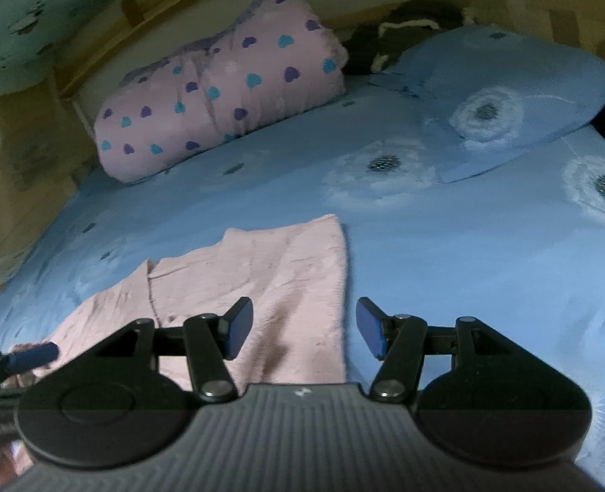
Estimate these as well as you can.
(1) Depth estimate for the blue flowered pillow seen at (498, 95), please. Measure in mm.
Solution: 306 mm.
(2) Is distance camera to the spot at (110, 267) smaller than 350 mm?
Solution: No.
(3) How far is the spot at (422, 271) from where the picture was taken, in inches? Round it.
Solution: 9 in.
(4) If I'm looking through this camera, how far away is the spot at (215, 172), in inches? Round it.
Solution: 27 in.
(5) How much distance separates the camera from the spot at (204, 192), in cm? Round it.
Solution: 60 cm.
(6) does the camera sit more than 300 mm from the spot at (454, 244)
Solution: No.
